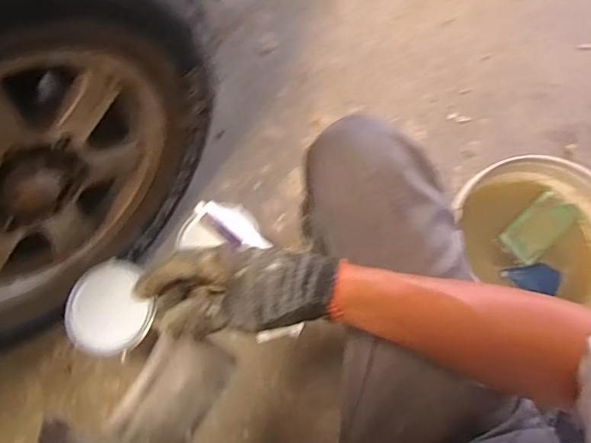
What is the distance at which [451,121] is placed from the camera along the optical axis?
1039 millimetres

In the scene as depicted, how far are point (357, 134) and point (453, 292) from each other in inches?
7.69

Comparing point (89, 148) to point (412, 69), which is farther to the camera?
point (412, 69)

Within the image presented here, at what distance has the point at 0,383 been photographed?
765 mm

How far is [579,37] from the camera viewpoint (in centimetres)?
108.2

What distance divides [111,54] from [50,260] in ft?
1.092

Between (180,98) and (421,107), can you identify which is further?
(421,107)

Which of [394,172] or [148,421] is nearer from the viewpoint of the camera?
[148,421]

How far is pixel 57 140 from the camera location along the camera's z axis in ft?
2.069

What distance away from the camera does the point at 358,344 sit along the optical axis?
0.464 metres

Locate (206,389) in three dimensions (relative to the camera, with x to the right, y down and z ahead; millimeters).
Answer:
(-73, 138, 391)

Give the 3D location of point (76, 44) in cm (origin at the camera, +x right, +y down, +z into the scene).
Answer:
(-25.1, -20.2, 54.5)

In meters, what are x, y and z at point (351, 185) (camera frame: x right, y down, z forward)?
(0.055, -0.036, 0.467)

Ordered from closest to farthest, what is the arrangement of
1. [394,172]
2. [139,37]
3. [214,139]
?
[394,172], [139,37], [214,139]

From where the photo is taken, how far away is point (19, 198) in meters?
0.621

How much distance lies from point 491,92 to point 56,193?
2.927ft

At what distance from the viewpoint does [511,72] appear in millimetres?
1064

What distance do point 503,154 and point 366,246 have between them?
67.8 centimetres

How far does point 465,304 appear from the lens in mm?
355

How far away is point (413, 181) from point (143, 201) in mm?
525

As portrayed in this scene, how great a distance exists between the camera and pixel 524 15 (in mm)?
1098

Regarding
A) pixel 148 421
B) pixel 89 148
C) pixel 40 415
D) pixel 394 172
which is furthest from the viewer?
pixel 40 415

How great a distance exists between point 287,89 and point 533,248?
592mm
